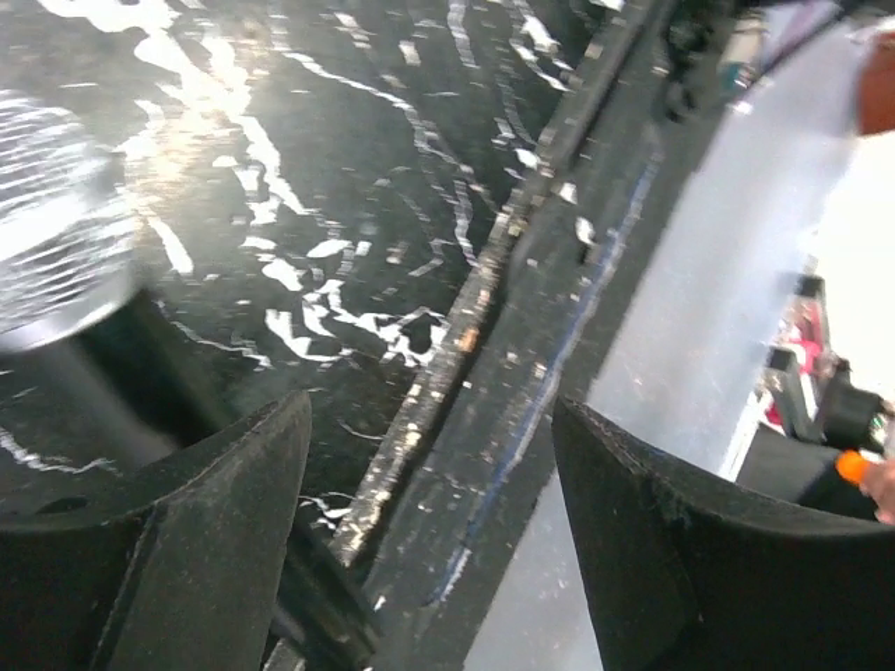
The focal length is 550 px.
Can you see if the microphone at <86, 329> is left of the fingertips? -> yep
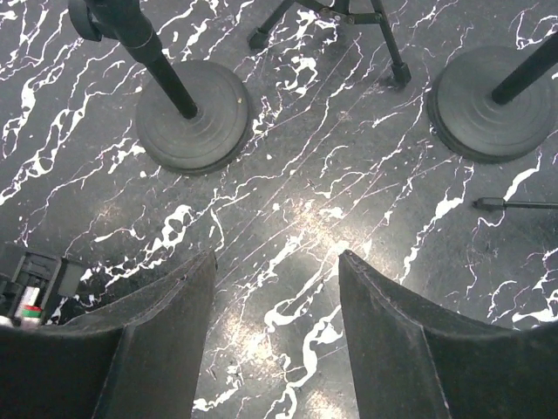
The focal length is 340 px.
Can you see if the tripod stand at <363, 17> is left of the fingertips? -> nope
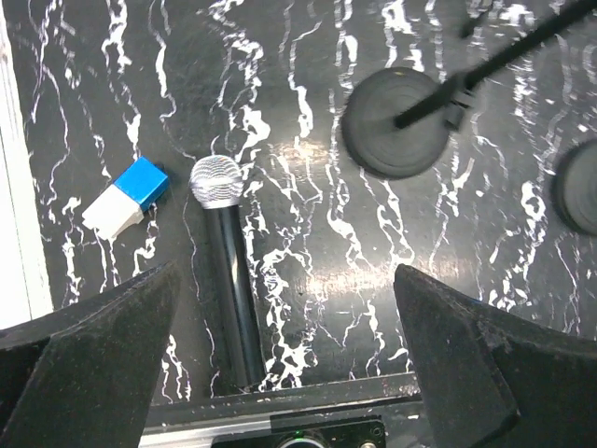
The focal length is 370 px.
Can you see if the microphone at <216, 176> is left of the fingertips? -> yep
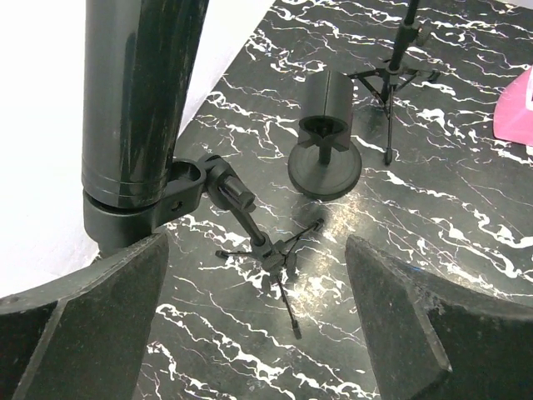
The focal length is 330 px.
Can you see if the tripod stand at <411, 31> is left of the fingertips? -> nope
